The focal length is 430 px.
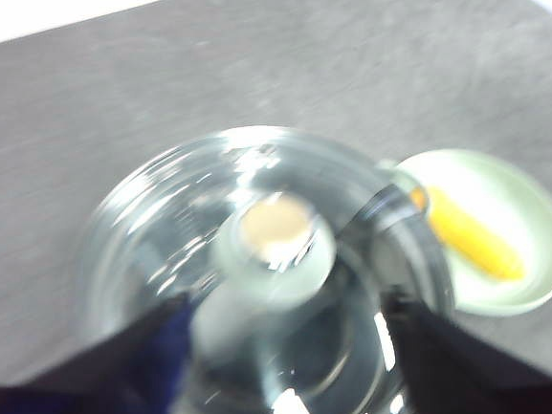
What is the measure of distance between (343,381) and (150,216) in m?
0.183

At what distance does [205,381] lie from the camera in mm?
284

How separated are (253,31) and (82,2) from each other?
253 mm

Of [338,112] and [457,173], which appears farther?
[338,112]

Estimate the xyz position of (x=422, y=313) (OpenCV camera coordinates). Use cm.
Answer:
(3.7, 2.7, 10.8)

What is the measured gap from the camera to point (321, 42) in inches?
26.15

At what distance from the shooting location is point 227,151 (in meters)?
0.333

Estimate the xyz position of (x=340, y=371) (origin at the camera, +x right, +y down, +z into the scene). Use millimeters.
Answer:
(46, 119, 313)

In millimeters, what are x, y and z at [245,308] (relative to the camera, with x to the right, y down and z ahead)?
(-19, 64, 273)

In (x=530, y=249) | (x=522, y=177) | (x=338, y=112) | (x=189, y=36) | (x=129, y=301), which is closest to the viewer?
(x=129, y=301)

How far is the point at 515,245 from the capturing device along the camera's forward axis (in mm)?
454

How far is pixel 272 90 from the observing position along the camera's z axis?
1.958 feet

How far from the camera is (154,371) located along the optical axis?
3.92 inches

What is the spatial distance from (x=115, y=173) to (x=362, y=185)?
306 mm

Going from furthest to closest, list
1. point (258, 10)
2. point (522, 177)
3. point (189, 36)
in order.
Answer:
point (258, 10) → point (189, 36) → point (522, 177)

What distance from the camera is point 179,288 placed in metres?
0.331

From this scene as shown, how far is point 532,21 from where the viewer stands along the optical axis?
725 millimetres

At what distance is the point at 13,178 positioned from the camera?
0.494 metres

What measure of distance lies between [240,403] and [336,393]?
0.067 meters

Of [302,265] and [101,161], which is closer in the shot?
[302,265]

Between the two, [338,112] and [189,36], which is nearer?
[338,112]

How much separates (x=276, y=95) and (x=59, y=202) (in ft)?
0.978

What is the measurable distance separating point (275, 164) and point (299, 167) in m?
0.020
